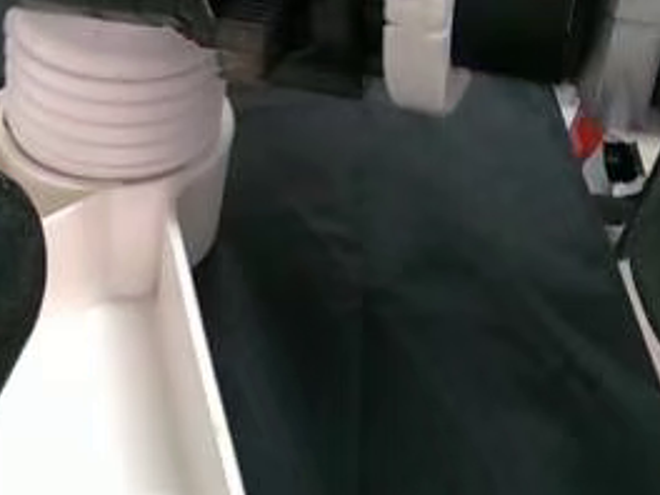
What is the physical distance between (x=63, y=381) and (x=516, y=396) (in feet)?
0.339

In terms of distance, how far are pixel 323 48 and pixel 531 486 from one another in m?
0.106

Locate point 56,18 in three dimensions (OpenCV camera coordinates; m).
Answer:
(-0.055, -0.046, 0.197)

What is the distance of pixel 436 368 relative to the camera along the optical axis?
244mm

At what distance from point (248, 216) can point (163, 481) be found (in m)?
0.089

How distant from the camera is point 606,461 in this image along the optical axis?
23.2 cm

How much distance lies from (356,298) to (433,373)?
2.8cm

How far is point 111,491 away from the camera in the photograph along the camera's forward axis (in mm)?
203

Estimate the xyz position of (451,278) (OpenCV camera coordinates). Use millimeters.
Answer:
(32, 8, 269)

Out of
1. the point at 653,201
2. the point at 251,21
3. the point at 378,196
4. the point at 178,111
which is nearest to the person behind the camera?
the point at 653,201

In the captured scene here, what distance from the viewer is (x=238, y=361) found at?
0.775ft

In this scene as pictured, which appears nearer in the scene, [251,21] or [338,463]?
[251,21]

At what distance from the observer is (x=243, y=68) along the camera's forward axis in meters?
0.177

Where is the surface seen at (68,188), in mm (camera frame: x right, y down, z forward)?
(-59, -13, 225)

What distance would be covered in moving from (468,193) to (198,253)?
87 millimetres

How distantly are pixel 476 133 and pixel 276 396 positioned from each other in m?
0.129

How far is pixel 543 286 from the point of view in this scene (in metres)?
0.272

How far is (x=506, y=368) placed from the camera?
24.7cm

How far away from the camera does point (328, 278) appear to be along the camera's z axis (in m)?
0.261

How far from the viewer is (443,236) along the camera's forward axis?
0.282 m

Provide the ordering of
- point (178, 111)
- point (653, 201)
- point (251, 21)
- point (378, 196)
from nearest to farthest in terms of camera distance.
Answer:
1. point (653, 201)
2. point (251, 21)
3. point (178, 111)
4. point (378, 196)

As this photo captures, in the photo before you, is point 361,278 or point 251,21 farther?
point 361,278

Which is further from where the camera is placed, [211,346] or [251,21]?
[211,346]
